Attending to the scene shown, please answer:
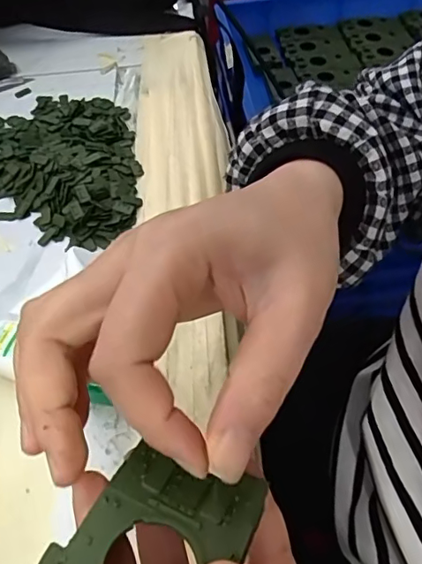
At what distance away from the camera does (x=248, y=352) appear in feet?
0.53

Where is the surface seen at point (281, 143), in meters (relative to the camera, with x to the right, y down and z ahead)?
(0.034, -0.068, 0.252)

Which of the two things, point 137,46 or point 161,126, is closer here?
point 161,126

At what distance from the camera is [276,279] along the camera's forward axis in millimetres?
171

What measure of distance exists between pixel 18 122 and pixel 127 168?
12.0 centimetres

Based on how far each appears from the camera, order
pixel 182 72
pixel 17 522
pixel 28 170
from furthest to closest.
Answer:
pixel 182 72 > pixel 28 170 > pixel 17 522

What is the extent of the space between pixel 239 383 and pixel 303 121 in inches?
5.54

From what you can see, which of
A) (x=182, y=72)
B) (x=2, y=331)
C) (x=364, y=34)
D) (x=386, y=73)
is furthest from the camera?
(x=364, y=34)

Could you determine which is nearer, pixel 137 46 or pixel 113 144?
pixel 113 144

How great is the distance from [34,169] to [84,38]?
207 millimetres

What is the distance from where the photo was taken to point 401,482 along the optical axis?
29.3cm

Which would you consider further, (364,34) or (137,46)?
(364,34)

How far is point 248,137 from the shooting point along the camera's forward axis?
10.22 inches

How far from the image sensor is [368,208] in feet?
0.79

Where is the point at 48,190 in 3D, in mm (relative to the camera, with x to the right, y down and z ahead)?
(-110, -62, 342)

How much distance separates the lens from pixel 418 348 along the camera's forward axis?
10.70 inches

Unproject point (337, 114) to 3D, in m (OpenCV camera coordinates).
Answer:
(0.059, -0.078, 0.239)

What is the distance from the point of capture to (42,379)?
0.16 m

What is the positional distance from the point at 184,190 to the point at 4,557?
229mm

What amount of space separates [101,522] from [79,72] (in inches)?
16.06

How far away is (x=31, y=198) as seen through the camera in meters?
0.34

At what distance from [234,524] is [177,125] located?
1.005 feet

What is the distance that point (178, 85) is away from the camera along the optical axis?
1.406ft
